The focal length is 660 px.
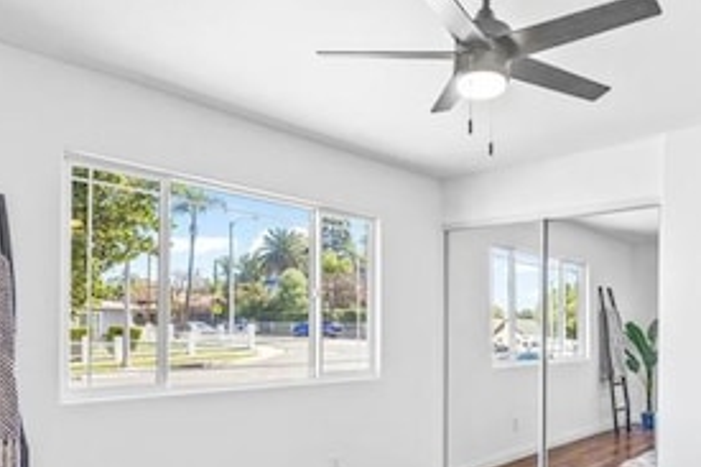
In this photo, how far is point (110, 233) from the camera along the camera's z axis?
3.37 m

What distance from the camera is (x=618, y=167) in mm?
4193

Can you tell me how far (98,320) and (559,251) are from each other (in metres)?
3.01

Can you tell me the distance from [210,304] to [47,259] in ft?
2.98

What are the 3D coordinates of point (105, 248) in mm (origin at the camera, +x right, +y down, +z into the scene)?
(-1184, 102, 3341)

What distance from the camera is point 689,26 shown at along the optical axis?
104 inches

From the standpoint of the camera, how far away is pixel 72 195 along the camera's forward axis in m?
3.26

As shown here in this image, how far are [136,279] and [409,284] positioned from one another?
2.10m

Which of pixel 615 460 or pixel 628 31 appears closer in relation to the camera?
pixel 628 31

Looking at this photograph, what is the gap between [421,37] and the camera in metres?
2.78

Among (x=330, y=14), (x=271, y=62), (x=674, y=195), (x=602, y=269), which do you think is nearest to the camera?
(x=330, y=14)

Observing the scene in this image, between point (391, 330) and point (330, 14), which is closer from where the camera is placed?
point (330, 14)

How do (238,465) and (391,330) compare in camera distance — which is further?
(391,330)

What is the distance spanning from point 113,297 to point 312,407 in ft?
4.67

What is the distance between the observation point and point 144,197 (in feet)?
11.6

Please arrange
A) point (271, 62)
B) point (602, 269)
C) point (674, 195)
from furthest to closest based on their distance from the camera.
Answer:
point (602, 269)
point (674, 195)
point (271, 62)

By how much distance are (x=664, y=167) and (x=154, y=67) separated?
285 cm

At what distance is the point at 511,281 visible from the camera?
5019 millimetres

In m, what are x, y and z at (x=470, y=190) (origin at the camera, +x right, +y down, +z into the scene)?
(0.92, -0.29, 5.05)

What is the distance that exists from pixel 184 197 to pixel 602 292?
2853 mm

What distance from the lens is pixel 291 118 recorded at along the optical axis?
3.86 metres

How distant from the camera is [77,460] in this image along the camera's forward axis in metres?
3.01

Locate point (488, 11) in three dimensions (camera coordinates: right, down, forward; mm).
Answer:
(453, -691, 2228)
